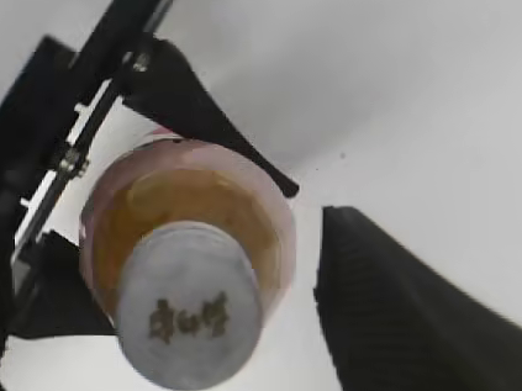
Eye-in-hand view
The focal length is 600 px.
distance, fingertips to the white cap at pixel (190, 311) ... 1.5cm.
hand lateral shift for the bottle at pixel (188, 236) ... Right by 0.4cm.
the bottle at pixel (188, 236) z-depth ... 11.7cm.
